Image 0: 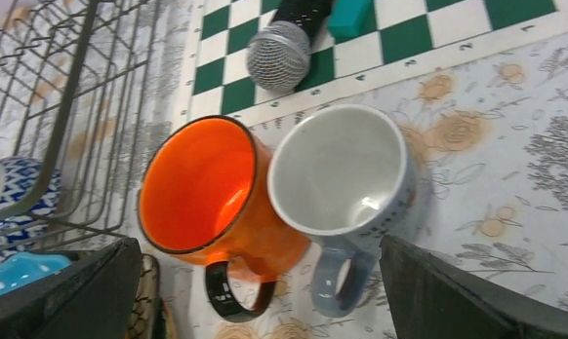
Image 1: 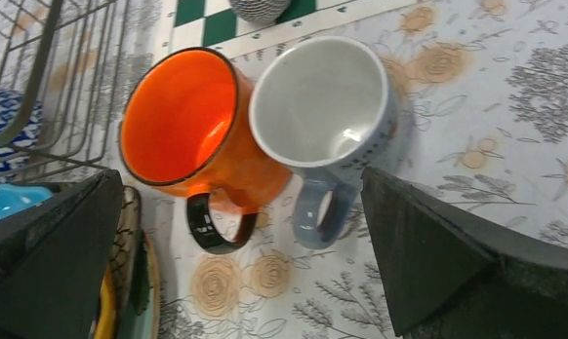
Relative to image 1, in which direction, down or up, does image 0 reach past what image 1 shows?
Up
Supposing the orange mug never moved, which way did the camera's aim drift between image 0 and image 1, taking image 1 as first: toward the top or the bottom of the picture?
The top
